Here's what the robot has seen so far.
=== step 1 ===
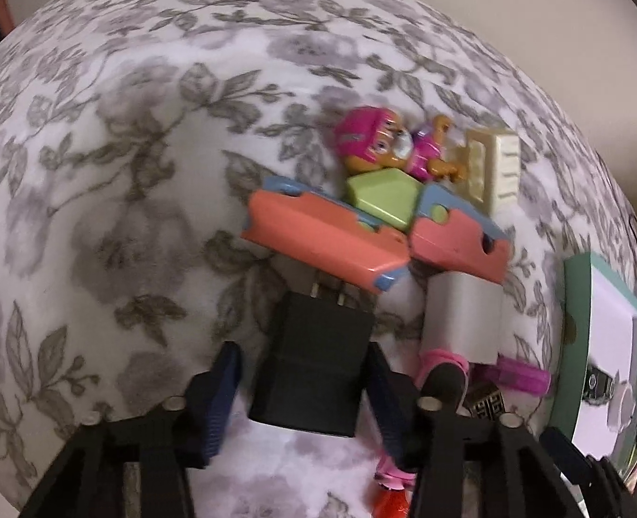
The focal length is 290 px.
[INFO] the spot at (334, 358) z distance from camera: 10 cm
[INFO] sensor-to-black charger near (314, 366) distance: 10 cm
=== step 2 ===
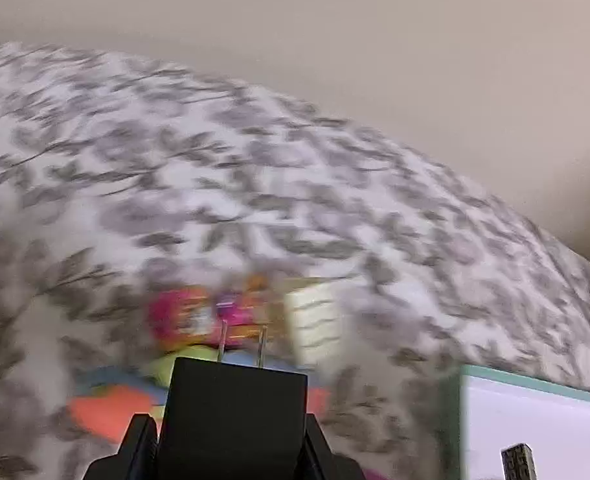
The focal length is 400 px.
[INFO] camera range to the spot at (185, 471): 8 cm
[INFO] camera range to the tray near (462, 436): 24 cm
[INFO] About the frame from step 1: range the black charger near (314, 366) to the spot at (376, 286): 4 cm
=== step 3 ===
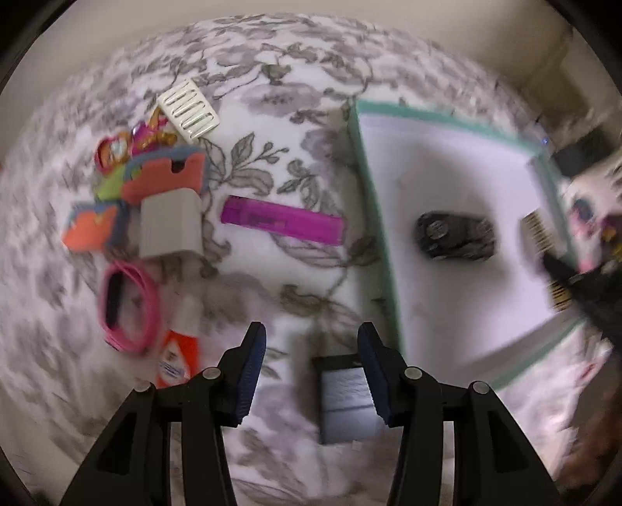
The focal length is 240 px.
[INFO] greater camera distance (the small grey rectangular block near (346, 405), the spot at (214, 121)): the spot at (214, 121)
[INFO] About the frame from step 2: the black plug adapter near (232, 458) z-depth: 9 cm
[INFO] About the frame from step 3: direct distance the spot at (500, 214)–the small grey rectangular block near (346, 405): 22 cm
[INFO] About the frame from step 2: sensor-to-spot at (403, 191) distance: 44 cm
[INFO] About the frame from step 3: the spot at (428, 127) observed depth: 18 cm
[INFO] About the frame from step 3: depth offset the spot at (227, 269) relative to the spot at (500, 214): -3 cm
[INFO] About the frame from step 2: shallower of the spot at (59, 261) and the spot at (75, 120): the spot at (59, 261)
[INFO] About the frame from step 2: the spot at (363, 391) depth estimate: 27 cm
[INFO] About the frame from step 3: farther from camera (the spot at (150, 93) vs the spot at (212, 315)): the spot at (150, 93)
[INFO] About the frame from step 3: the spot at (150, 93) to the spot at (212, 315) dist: 27 cm
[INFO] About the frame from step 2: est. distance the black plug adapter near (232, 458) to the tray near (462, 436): 22 cm
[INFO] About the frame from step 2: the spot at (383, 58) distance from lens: 48 cm
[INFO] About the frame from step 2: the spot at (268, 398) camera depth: 10 cm
